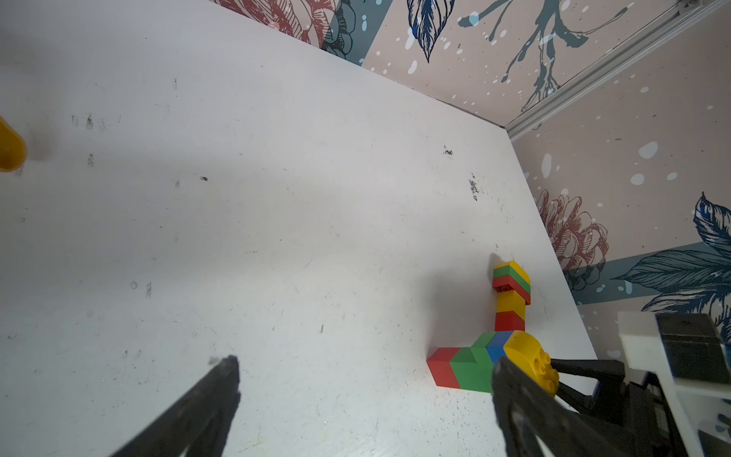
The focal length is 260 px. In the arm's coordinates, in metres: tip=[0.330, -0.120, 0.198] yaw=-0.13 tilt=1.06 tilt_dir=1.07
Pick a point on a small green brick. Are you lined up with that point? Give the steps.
Small green brick: pixel (473, 373)
Going straight down, the gripper lands at: (254, 368)
Error right in the image ~ 0.215 m
Error up in the image ~ -0.006 m
Image right, in the arm's axes = (cos(yaw), sin(yaw)) = (cos(-0.13), sin(-0.13)) = (0.992, -0.130)
Image up, in the arm's axes = (-sin(yaw), cos(yaw)) = (0.130, 0.992)
Move = error right * image right + error up * image up = 0.215 * (0.992, -0.130) + (-0.006) * (0.130, 0.992) = (0.212, -0.034) m
Target = tip + move = (0.330, -0.120) + (0.212, -0.034) = (0.542, -0.154) m
Length of the move = sqrt(0.212**2 + (-0.034)**2) = 0.215 m
Lined up (within 0.02 m)? 0.215 >= 0.02, so no
